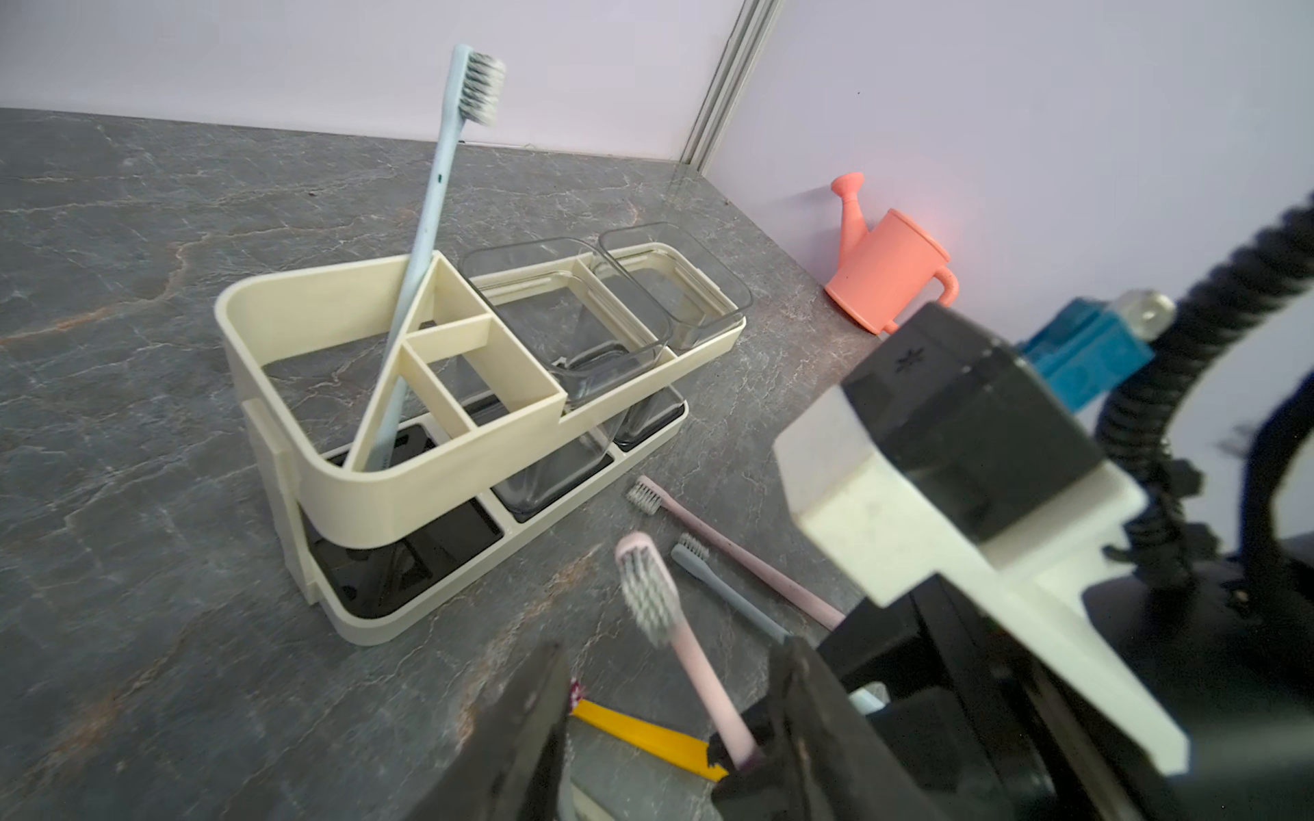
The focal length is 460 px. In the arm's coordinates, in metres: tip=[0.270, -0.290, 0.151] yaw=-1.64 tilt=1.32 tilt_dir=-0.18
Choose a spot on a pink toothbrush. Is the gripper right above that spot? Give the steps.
Pink toothbrush: pixel (645, 494)
Where the gripper would land: (526, 794)
Gap right in the image ≈ 0.040 m
Gap up in the image ≈ 0.140 m
Image right, in the arm's axes = (cos(yaw), sin(yaw)) = (cos(-1.64), sin(-1.64)) = (-0.069, -0.998)
Image up, in the arm's axes = (-sin(yaw), cos(yaw)) = (0.998, -0.069)
Move = gap right × image right + gap up × image up = 0.040 × (-0.069, -0.998) + 0.140 × (0.998, -0.069) = (0.137, -0.050) m
New position = tip + move = (0.270, -0.290) + (0.137, -0.050) = (0.407, -0.340) m
Distance to move = √(0.137² + (-0.050)²) = 0.146 m
Lined up (within 0.02 m)? 0.146 ≥ 0.02, so no
